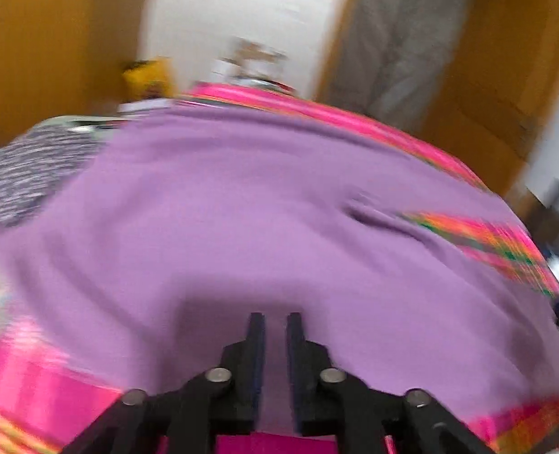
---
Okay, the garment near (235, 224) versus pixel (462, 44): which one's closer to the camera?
garment near (235, 224)
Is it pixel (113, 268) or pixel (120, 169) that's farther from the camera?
pixel (120, 169)
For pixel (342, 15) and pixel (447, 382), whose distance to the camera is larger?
pixel (342, 15)
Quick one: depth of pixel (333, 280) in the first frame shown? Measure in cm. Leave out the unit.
19.1
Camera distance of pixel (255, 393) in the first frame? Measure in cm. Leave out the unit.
6.8
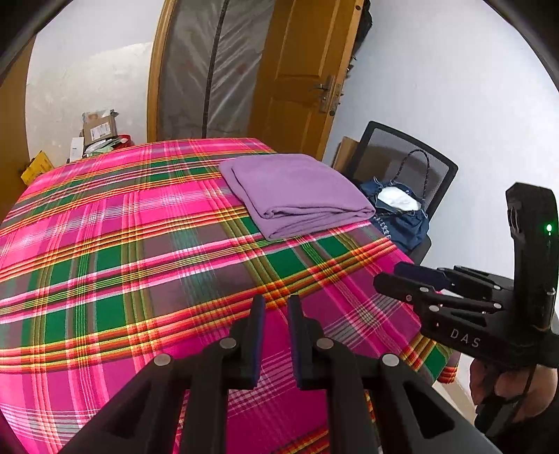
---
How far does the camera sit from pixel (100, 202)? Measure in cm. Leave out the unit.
25.4
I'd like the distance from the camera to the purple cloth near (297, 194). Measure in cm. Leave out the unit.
28.7
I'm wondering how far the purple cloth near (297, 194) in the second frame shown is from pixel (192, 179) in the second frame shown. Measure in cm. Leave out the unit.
19.5
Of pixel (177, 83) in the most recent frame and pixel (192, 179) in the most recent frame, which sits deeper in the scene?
pixel (177, 83) in the most recent frame
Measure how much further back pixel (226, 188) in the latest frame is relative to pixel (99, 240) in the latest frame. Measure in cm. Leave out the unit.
14.1
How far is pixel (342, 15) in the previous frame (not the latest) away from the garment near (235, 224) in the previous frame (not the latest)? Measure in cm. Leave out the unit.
138.6
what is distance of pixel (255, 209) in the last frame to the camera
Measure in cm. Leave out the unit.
27.6
